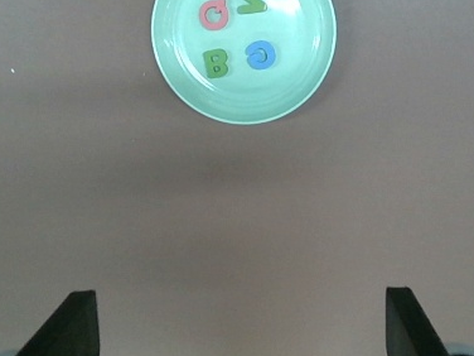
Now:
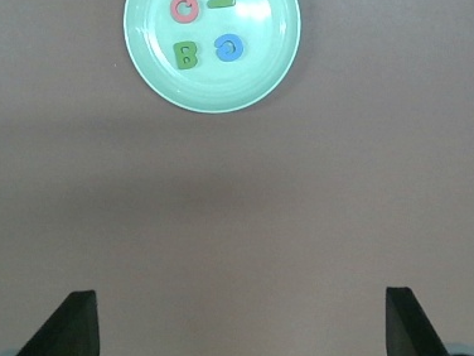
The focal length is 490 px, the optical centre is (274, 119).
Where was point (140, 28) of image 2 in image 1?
[168, 37]
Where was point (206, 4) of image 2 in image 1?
[236, 10]
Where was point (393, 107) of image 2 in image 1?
[435, 115]
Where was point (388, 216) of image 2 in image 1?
[429, 228]
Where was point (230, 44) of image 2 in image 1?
[261, 52]
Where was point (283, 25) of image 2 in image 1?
[317, 30]
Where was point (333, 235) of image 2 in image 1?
[371, 247]
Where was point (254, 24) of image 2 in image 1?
[286, 30]
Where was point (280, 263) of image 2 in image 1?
[316, 274]
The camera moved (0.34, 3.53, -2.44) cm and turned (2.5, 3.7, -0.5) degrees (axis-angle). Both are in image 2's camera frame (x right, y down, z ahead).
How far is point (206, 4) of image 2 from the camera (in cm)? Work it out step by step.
In image 1: (236, 10)
Lens distortion: small
Without the rotation = (236, 10) rotated by (-2.5, -3.7, 0.5) degrees = (205, 31)
Disparity in y = 31 - 4 = 27 px
Pixels from centre = 31 - 119 = -88 px
Depth = (focal length · move down - pixels from centre · move ahead) / disparity = (490 · 3.53 - (-88) · (-2.44)) / 27 = (1729.7 - 214.72) / 27 = 1514.98 / 27 = 56.1 cm
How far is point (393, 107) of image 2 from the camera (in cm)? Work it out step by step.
In image 1: (435, 115)
Lens distortion: small
Without the rotation = (435, 115) rotated by (-2.5, -3.7, 0.5) degrees = (401, 138)
Disparity in y = 138 - 107 = 31 px
Pixels from centre = 138 - 119 = 19 px
Depth = (focal length · move down - pixels from centre · move ahead) / disparity = (490 · 3.53 - 19 · (-2.44)) / 31 = (1729.7 - (-46.36)) / 31 = 1776.06 / 31 = 57.3 cm
